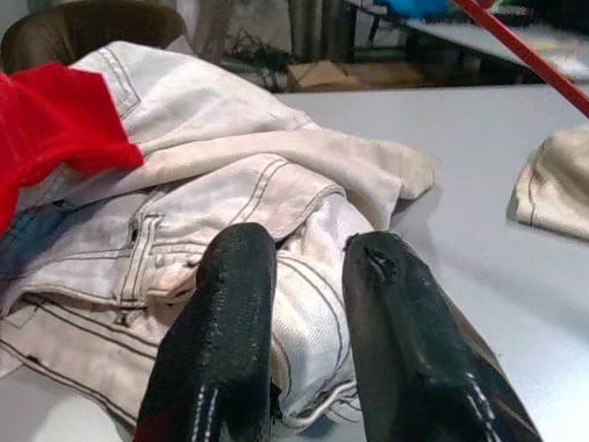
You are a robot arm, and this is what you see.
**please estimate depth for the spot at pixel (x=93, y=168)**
0.261 m

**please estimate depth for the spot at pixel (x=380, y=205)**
0.300 m

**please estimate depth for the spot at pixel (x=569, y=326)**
0.292 m

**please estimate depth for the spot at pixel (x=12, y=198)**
0.226 m

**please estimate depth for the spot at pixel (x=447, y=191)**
0.439 m

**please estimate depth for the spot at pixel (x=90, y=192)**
0.280 m

